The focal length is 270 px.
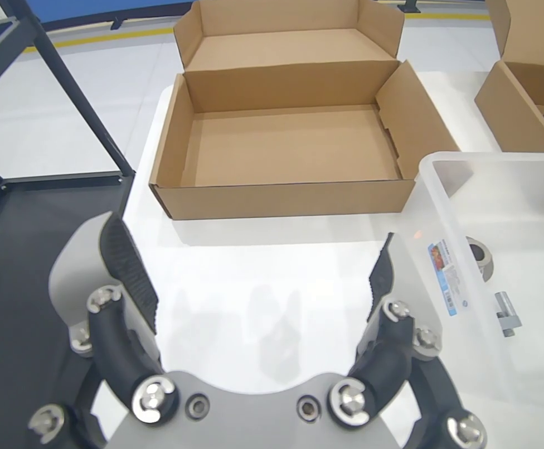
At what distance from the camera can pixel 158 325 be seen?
0.826 feet

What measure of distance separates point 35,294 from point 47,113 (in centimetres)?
127.1

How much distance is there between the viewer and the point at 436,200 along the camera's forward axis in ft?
0.742

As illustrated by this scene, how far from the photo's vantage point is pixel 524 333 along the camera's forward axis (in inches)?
10.34

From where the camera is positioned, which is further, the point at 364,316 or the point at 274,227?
the point at 274,227

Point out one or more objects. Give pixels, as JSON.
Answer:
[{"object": "clear bin", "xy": [437, 188]}]

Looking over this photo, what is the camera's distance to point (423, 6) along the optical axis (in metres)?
1.811

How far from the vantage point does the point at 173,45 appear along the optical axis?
1559 mm

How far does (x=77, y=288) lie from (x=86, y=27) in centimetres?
251.6

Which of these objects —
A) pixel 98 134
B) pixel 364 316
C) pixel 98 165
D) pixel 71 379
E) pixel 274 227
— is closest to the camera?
pixel 71 379

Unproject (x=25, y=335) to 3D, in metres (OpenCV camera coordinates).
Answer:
(-0.433, 0.197, 0.406)

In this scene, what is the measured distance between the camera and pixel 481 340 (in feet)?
0.616

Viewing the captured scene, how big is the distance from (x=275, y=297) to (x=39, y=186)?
26.18 inches

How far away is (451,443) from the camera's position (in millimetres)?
67

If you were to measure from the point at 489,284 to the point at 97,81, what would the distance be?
182.9cm

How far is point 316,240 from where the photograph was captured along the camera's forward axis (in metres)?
0.303

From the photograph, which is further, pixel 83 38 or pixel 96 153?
pixel 83 38

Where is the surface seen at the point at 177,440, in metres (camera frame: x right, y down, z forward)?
(-0.021, 0.048, 0.056)
